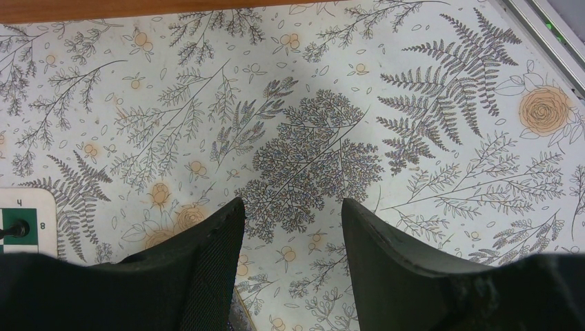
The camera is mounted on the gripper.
Q1. Is 50 centimeters more than the distance from the fingertips to the board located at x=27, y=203?
(A) Yes
(B) No
A1. A

Q2. how far forward along the gripper's axis is the bare floral desk cover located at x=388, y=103 relative to the finger tips
(A) 7 centimeters
(B) 24 centimeters
(C) 13 centimeters
A2. C

Q3. gripper to the bare floral desk cover: go left or go right?
(A) left
(B) right
A3. B

